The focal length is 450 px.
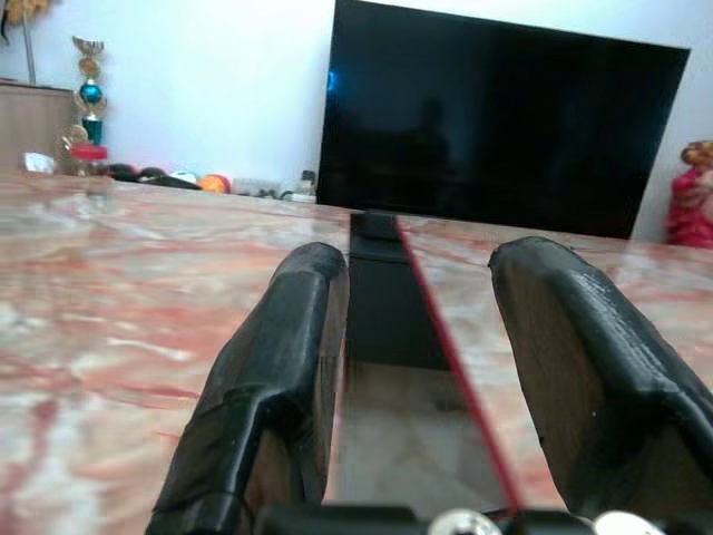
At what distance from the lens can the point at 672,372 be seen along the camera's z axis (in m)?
0.06

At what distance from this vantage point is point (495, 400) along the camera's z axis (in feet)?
1.11

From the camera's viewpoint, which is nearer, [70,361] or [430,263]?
[70,361]

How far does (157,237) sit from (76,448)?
1.510ft

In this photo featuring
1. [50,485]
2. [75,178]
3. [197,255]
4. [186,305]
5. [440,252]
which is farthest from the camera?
[75,178]

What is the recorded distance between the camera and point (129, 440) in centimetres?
25.8

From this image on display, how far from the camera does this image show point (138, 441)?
10.14 inches

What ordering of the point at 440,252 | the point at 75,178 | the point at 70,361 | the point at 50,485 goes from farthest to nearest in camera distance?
1. the point at 75,178
2. the point at 440,252
3. the point at 70,361
4. the point at 50,485

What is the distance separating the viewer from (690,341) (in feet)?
1.73

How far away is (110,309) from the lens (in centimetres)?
42.2

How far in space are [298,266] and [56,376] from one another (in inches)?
12.35

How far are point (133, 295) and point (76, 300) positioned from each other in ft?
0.17

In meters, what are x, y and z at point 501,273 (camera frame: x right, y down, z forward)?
(0.030, 0.002, 0.094)

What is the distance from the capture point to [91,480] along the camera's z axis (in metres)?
0.23

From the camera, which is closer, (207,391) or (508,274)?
(207,391)

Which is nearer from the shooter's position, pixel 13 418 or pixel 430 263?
pixel 13 418

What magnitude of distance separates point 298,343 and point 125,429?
0.26m

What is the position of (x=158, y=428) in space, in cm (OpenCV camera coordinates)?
(-12.1, 10.1, 27.1)

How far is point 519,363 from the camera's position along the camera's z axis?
0.289 ft

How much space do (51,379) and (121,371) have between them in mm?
43

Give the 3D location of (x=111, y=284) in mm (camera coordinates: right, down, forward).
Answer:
(-265, 23, 480)

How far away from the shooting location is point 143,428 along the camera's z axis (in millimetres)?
269
